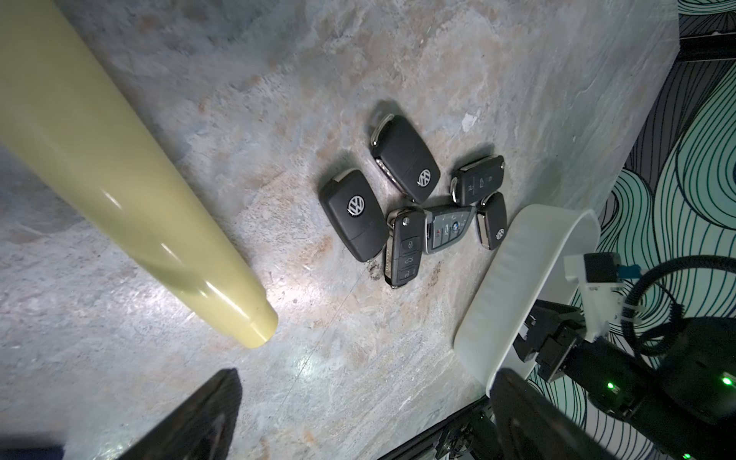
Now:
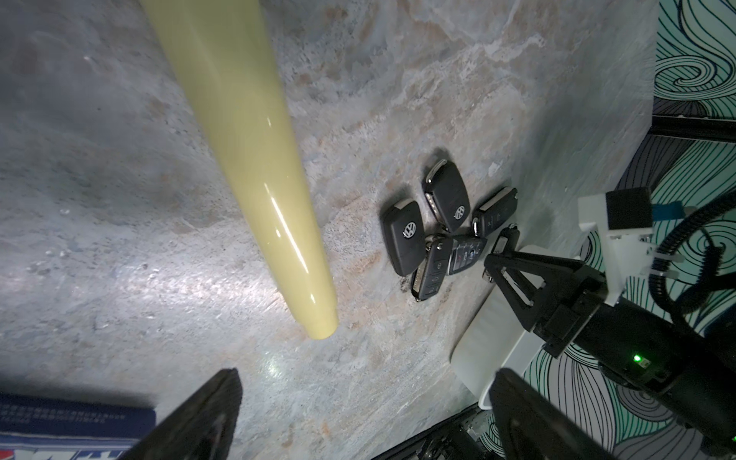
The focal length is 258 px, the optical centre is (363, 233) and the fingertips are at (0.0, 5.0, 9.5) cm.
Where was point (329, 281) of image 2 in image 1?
[253, 281]
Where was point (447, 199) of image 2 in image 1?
[402, 163]
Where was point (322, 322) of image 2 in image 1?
[253, 329]
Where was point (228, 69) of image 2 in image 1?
out of view
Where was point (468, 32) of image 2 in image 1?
out of view
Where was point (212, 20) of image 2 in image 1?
out of view
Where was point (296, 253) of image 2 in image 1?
[175, 258]
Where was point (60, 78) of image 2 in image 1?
out of view
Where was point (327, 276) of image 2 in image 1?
[248, 276]
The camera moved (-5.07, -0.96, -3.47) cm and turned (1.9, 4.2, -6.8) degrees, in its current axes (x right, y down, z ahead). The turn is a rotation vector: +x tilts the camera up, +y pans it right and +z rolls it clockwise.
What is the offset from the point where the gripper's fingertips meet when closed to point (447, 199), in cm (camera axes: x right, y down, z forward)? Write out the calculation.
In image 1: (402, 163)
Lens distortion: small
Corrected for the turn = (402, 163) rotated by (-1.9, -4.2, 6.8) degrees = (390, 177)
Shift in x = 390 - 447 = -57 px
Pixels from centre = 390 - 363 = 27 px
Depth = (focal length * move right - pixels from centre * move ahead) / shift = (258 * (-5.07) - 27 * (-3.47)) / (-57) = (-1308.06 - (-93.69)) / (-57) = -1214.37 / (-57) = 21.3 cm
Right of the camera = (x - centre x) * depth / focal length = (447 - 363) * 21.3 / 258 = 6.9 cm
Down from the camera = (y - centre y) * depth / focal length = (199 - 233) * 21.3 / 258 = -2.8 cm
Offset = (right, down, depth) - fingertips = (6.9, -2.8, 21.3) - (0.0, 5.0, 9.5) = (6.9, -7.8, 11.8) cm
Is that point where the fingertips would close? no
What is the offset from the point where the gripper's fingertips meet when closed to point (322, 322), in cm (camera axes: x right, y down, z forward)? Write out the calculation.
In image 1: (253, 329)
Lens distortion: small
Corrected for the turn = (253, 329) rotated by (-1.9, -4.2, 6.8) degrees = (217, 327)
Shift in x = 217 - 322 = -105 px
Pixels from centre = 217 - 363 = -146 px
Depth = (focal length * move right - pixels from centre * move ahead) / shift = (258 * (-5.07) - (-146) * (-3.47)) / (-105) = (-1308.06 - 506.62) / (-105) = -1814.68 / (-105) = 17.3 cm
Right of the camera: about -2.7 cm
Down from the camera: about 5.5 cm
Offset = (right, down, depth) - fingertips = (-2.7, 5.5, 17.3) - (0.0, 5.0, 9.5) = (-2.7, 0.5, 7.8) cm
Is that point where the fingertips would close? no
